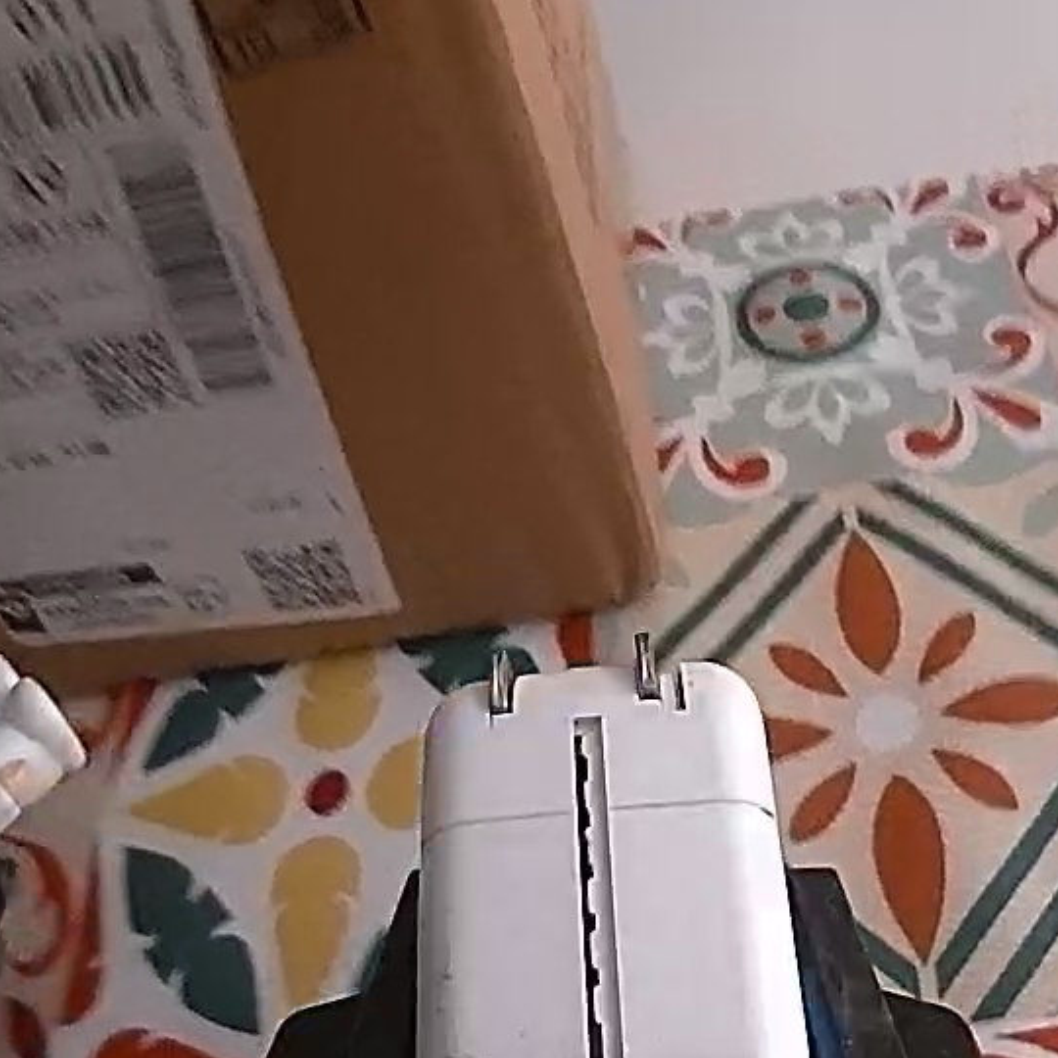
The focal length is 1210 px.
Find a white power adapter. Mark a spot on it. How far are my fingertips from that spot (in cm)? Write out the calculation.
Where the fingertips would meet: at (628, 930), depth ≈ 12.9 cm
White power adapter: at (606, 941), depth ≈ 8.7 cm
Ahead = object depth − fingertip depth = 8.7 − 12.9 = -4.2 cm
Right of the fingertips ≈ -0.2 cm
Down from the fingertips ≈ -1.1 cm
Straight-line distance = √(ahead² + right² + down²) = √((-4.2)² + (-0.2)² + (-1.1)²) = 4.3 cm
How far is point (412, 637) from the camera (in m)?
0.207
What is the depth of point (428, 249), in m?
0.145
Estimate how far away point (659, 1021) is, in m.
0.082
